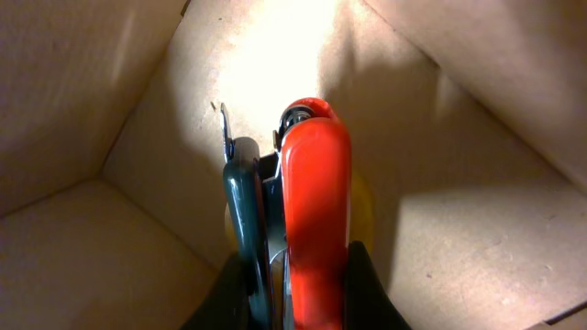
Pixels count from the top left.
Along the camera's viewing axis, pixel (x=210, y=104) is 12.1 centimeters out.
Seen from the camera, pixel (x=234, y=90) lies at a depth of 11.6 centimeters.
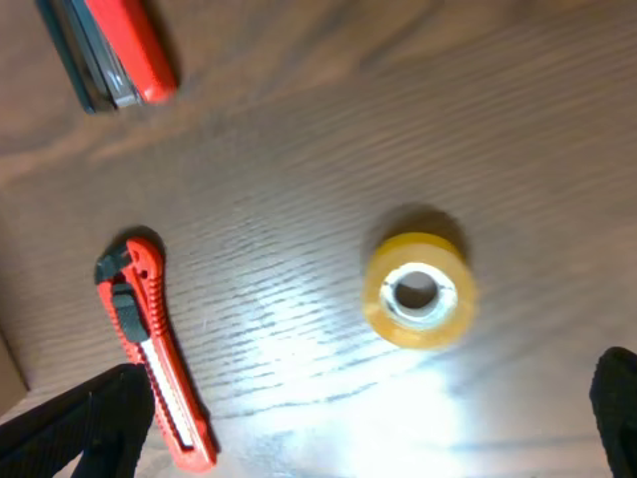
Along the camera's viewing axis, pixel (x=370, y=217) is 21.4 centimeters out.
Seen from the camera, pixel (x=44, y=124) lies at a depth of 22.8 centimeters.
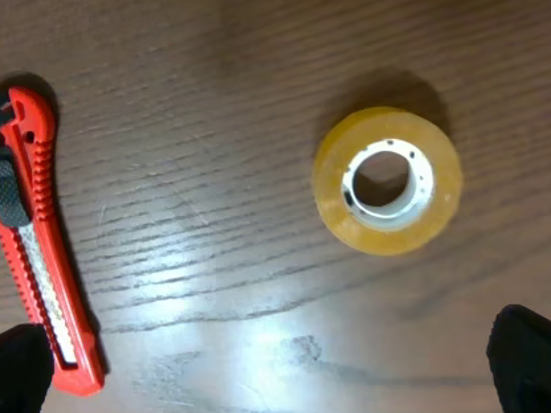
Along the camera's viewing axis, pixel (x=13, y=220) is 17.3 centimeters out.
Seen from the camera, pixel (x=368, y=8) lies at a depth of 16.0 centimeters.
